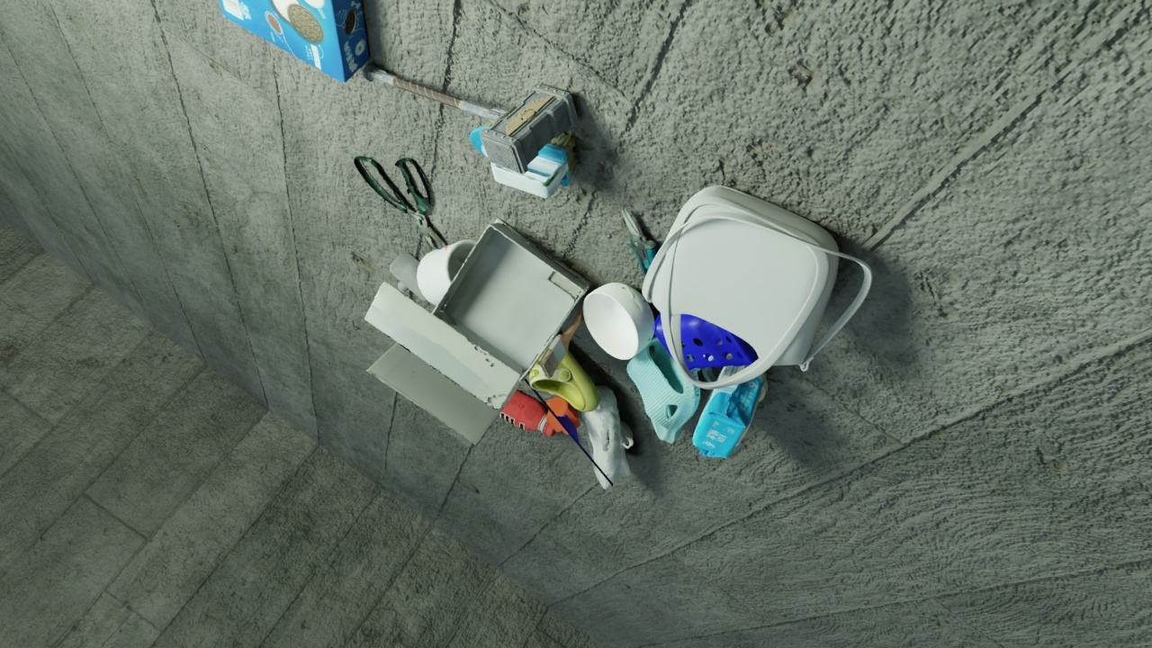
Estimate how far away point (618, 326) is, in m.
1.085
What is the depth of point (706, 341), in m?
0.953
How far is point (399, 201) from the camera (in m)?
1.255
